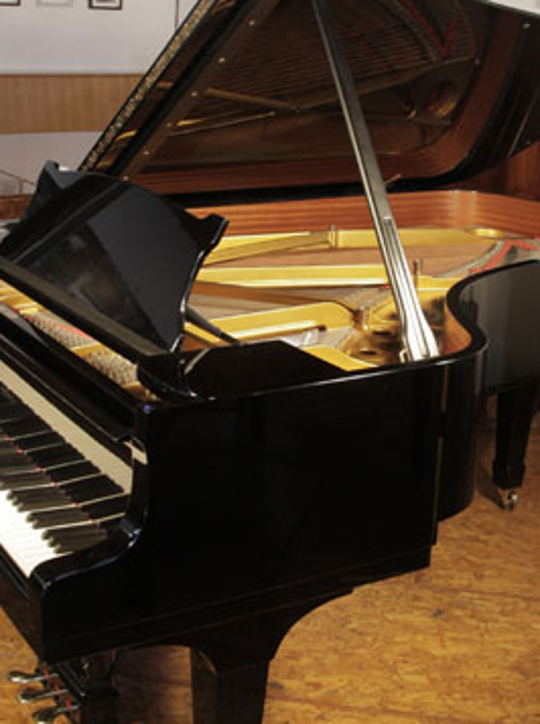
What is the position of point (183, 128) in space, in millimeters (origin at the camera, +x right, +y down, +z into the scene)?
(-225, -607, 2930)

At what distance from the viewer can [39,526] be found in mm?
1818

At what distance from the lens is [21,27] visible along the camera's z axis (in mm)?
7888

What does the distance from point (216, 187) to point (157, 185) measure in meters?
0.23

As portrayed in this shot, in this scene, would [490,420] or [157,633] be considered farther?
[490,420]

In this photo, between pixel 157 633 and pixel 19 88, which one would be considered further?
pixel 19 88

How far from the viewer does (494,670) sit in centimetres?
289

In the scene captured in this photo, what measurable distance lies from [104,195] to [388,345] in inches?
30.1

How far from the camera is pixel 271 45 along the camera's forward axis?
8.84 feet

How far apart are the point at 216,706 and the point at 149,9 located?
729 centimetres

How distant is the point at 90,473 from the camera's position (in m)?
1.95

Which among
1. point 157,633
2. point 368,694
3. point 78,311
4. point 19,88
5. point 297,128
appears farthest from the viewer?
point 19,88

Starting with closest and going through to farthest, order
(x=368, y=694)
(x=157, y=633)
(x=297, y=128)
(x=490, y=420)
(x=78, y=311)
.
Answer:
(x=157, y=633)
(x=78, y=311)
(x=368, y=694)
(x=297, y=128)
(x=490, y=420)

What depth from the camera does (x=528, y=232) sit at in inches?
157

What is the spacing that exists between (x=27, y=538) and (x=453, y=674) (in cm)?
146

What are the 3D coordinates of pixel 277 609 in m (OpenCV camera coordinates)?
(0.01, 0.40, 1.84)

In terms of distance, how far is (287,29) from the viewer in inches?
104

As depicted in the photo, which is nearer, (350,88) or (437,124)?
(350,88)

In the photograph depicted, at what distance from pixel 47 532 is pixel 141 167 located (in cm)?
132

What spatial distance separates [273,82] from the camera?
9.59 feet

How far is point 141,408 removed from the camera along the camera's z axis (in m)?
1.65

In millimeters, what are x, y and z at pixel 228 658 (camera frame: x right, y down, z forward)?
(-68, 481, 1832)

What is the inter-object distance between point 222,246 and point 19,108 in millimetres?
4482
